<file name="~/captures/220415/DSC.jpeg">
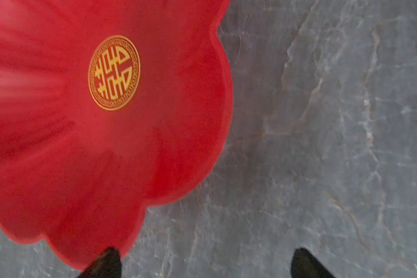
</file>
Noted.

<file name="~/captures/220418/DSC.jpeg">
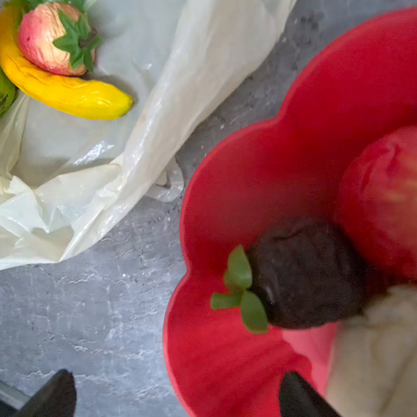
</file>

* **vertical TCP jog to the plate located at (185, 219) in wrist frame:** Up by 2.2 centimeters
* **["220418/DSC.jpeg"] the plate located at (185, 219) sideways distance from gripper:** Right by 0.5 centimeters
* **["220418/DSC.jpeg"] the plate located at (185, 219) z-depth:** 15.2 centimeters
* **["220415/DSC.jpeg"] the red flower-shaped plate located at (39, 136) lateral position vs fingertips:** Left by 15.2 centimeters
